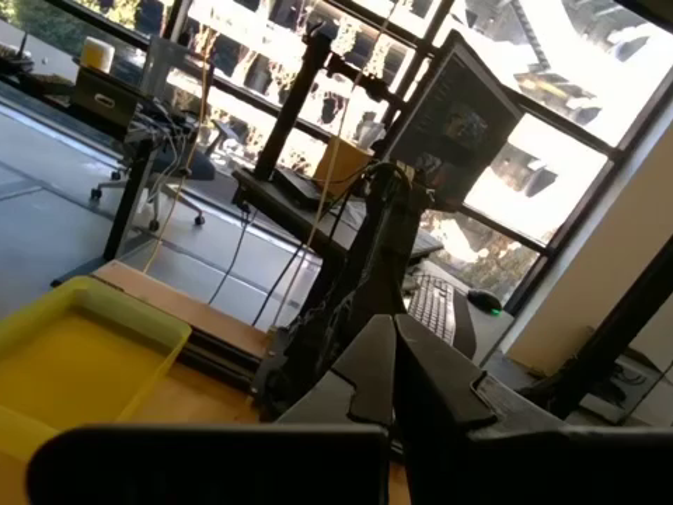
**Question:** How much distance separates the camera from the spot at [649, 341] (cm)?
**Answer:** 300.8cm

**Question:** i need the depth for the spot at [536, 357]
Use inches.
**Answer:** 128.5in

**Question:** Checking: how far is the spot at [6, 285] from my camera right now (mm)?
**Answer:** 1891mm

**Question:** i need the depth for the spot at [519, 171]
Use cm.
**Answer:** 319.6cm

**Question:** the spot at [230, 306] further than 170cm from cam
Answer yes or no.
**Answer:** Yes

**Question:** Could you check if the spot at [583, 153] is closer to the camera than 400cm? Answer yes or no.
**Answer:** Yes

